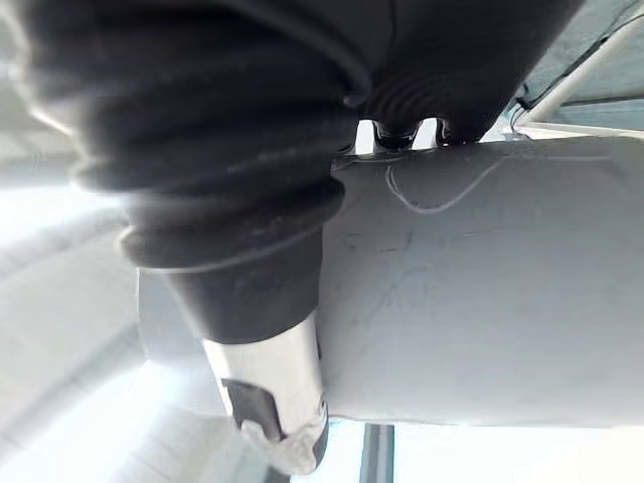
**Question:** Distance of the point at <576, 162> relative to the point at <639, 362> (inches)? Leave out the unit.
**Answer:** 2

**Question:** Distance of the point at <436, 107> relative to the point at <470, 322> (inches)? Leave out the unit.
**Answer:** 2

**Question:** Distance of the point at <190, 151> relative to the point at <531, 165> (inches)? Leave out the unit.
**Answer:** 3

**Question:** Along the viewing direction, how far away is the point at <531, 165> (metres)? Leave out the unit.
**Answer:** 0.08

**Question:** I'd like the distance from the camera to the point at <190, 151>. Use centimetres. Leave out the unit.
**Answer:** 5

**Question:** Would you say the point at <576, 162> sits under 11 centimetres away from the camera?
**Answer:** yes

